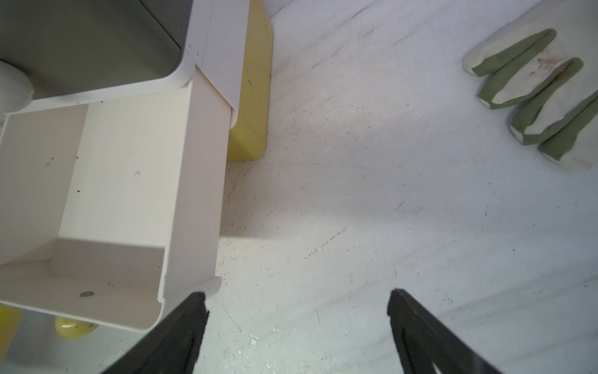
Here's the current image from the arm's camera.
From the wrist camera view, is the drawer at x=129, y=181 on the gripper's left side?
A: Yes
B: No
Answer:
A
What forward advance puts the fingertips level with the drawer at x=129, y=181?
A: 5.8 cm
B: 12.3 cm
Answer:
B
